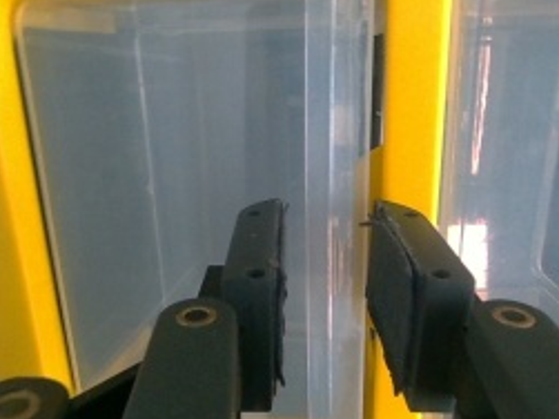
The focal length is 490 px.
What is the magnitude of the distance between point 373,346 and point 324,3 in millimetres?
65

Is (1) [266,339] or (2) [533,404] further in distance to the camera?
(1) [266,339]

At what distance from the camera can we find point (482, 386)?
64 millimetres

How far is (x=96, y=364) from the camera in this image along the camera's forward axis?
124 mm

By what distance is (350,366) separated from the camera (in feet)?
0.303

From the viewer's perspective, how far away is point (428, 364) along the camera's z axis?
0.241ft

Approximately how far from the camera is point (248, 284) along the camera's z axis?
0.072m

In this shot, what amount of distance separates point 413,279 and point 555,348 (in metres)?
0.021

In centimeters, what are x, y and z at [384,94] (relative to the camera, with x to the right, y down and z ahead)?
(2.2, -2.4, 10.0)

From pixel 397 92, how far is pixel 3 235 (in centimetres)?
9.5

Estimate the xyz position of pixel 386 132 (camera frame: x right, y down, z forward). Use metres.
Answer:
(0.021, -0.015, 0.097)

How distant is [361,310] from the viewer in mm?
90

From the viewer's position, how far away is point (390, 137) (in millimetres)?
98

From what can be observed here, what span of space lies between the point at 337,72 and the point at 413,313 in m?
0.041

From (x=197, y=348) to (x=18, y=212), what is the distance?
7.5 cm

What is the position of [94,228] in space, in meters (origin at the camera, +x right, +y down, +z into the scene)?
(-0.046, 0.005, 0.121)

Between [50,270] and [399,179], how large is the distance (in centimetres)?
9.1

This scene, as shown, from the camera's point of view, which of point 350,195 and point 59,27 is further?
point 59,27

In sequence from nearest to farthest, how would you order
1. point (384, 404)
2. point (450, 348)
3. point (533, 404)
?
1. point (533, 404)
2. point (450, 348)
3. point (384, 404)

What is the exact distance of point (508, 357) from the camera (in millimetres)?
60

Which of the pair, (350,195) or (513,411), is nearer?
(513,411)

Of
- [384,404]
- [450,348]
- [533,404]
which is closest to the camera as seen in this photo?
[533,404]

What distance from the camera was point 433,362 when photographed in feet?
0.241
